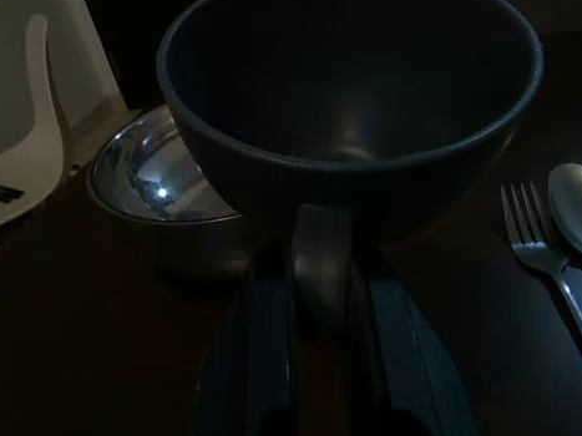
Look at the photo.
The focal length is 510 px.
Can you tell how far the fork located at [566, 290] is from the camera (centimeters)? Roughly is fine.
approx. 25cm
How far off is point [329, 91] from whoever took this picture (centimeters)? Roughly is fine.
approx. 18cm
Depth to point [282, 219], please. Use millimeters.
approx. 113mm
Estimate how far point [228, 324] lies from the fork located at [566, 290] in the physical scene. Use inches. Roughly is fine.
approx. 9in
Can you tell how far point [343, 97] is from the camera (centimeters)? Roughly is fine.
approx. 18cm
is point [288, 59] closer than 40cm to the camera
yes
